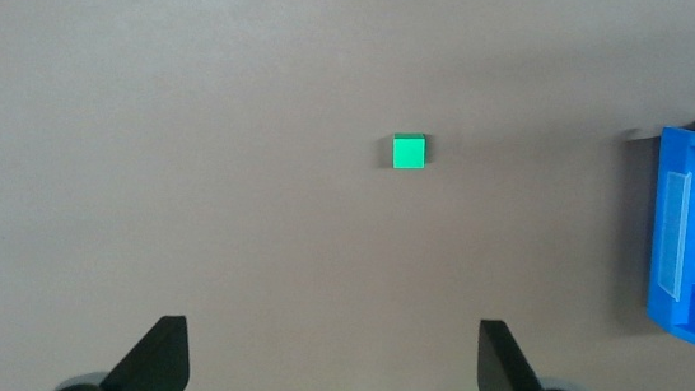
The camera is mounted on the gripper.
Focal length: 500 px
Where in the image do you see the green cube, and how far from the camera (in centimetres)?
[409, 153], 57.1 centimetres
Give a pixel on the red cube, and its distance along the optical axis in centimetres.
I'd need a view that shows the red cube, and this one doesn't.
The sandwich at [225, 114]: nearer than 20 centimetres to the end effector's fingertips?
This photo doesn't show any sandwich.
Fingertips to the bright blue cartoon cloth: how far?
I don't see a bright blue cartoon cloth.
